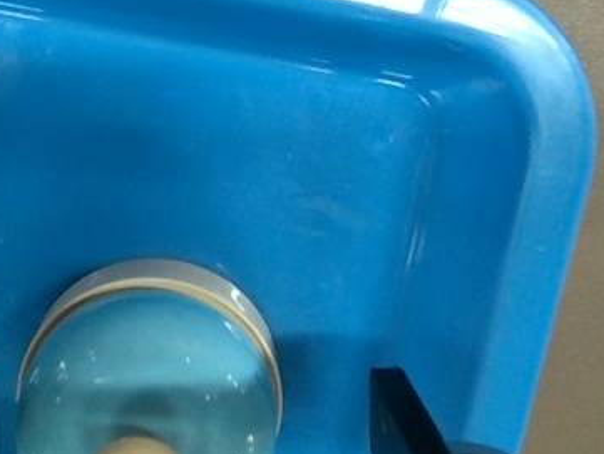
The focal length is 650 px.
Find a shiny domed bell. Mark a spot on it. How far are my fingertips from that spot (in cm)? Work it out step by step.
Where the fingertips would meet: pixel (178, 381), depth ≈ 16.4 cm
Shiny domed bell: pixel (151, 386), depth ≈ 13.1 cm
Forward = object depth - fingertip depth = 13.1 - 16.4 = -3.3 cm
Right of the fingertips ≈ -0.3 cm
Down from the fingertips ≈ -1.1 cm
Distance = √(forward² + right² + down²) = √((-3.3)² + (-0.3)² + (-1.1)²) = 3.5 cm
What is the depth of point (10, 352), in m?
0.17
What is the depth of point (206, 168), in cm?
15.9
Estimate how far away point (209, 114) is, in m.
0.16
